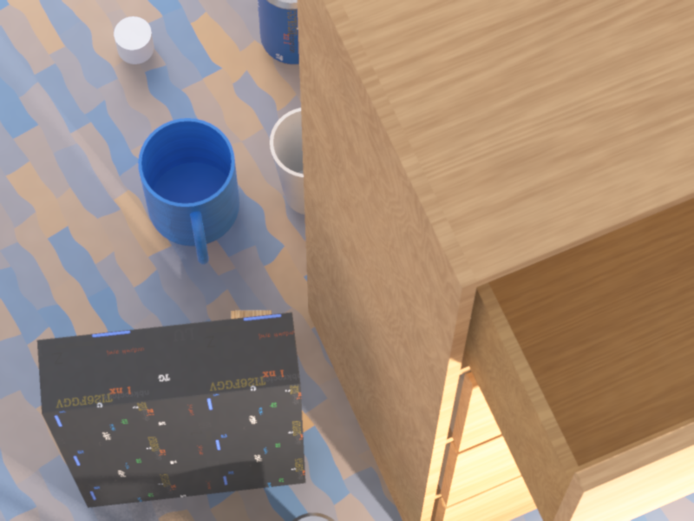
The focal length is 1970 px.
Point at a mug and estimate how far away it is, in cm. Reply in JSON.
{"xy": [190, 177], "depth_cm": 186.8}
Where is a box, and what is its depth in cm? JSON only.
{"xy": [176, 408], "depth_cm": 150.8}
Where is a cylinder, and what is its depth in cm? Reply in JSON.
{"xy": [134, 40], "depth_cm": 189.0}
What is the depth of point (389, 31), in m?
1.17
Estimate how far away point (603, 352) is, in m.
1.27
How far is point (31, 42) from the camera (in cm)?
192.2
